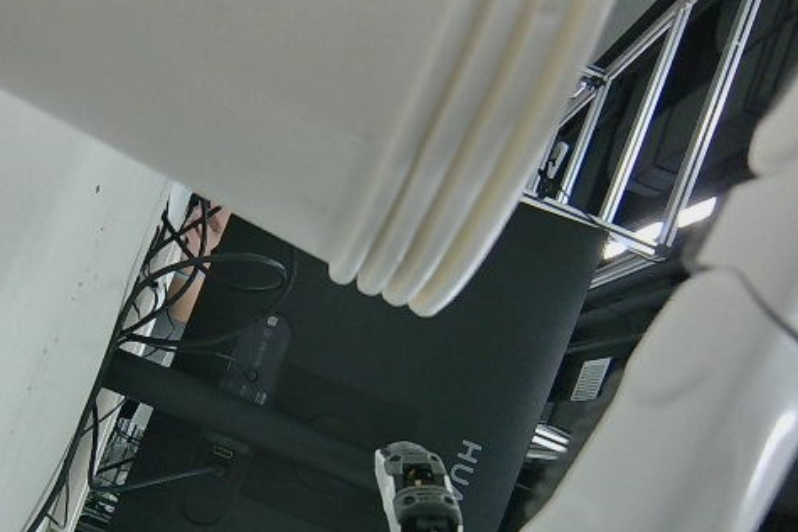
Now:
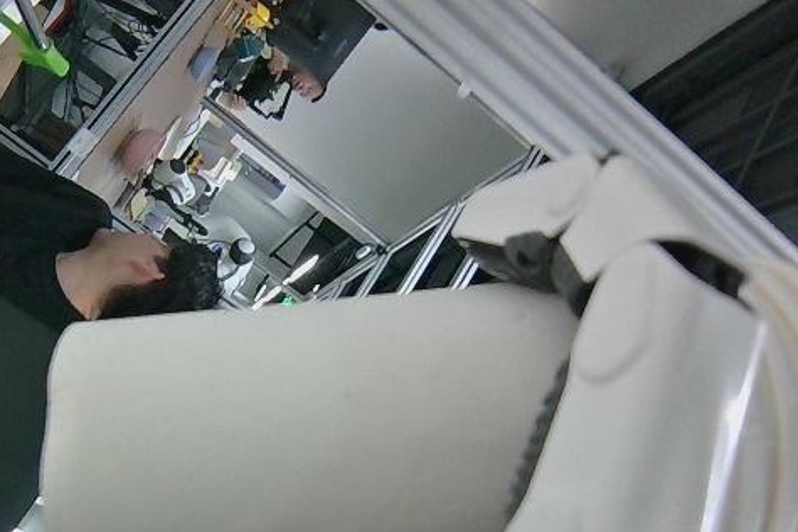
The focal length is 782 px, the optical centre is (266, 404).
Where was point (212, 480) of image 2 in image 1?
out of view
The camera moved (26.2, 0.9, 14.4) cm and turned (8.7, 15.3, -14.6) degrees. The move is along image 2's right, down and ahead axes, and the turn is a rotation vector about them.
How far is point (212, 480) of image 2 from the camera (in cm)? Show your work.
In image 1: out of view, so can't triangulate
Depth by eye ≈ 12.0 cm
